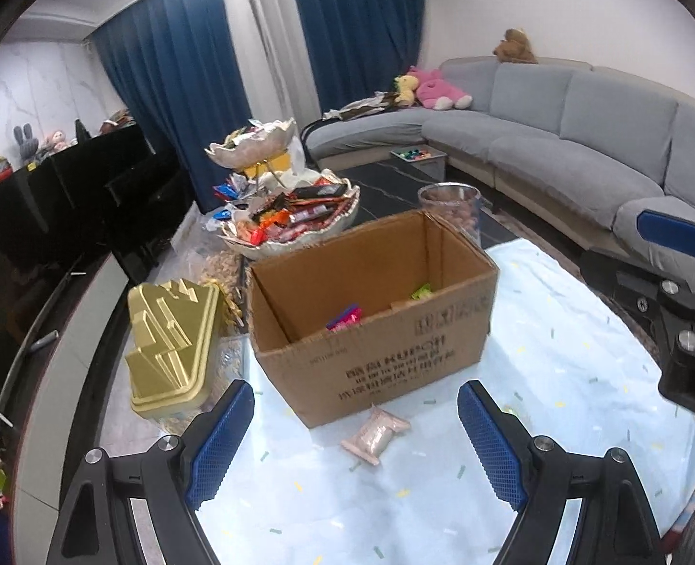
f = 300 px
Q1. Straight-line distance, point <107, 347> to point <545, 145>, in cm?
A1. Roughly 216.5 centimetres in a straight line.

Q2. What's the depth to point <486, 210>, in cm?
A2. 140.5 centimetres, roughly.

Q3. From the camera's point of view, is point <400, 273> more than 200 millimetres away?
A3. Yep.

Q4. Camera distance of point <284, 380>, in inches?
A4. Roughly 9.7 inches.

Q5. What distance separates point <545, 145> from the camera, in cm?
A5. Around 92.6 centimetres.

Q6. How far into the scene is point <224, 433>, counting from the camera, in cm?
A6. 8.3 centimetres or so.

